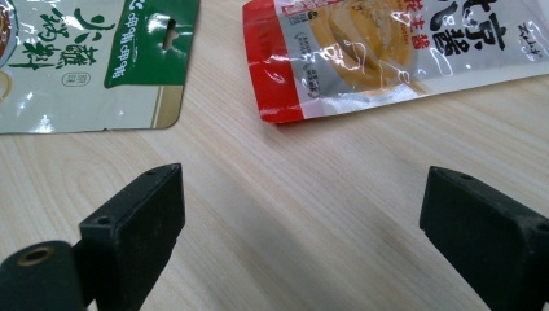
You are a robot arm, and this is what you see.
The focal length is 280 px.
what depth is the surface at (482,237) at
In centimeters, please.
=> About 7cm.
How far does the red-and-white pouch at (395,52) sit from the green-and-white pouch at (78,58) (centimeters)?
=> roughly 18cm
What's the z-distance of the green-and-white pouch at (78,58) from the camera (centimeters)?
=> Estimated at 17cm.
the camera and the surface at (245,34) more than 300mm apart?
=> No.
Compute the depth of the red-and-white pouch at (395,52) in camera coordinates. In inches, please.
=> 6in, roughly.
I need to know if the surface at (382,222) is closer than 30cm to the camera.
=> Yes.
